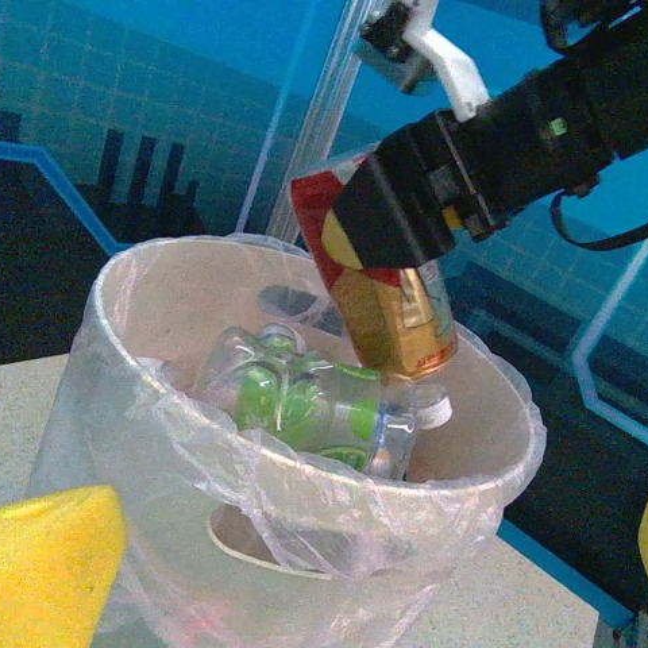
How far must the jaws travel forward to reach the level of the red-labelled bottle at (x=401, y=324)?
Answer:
Roughly 205 mm
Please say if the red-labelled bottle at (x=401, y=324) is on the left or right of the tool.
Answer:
Right
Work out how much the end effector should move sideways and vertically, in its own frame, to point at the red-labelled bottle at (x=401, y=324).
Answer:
Right: 11 mm / down: 67 mm
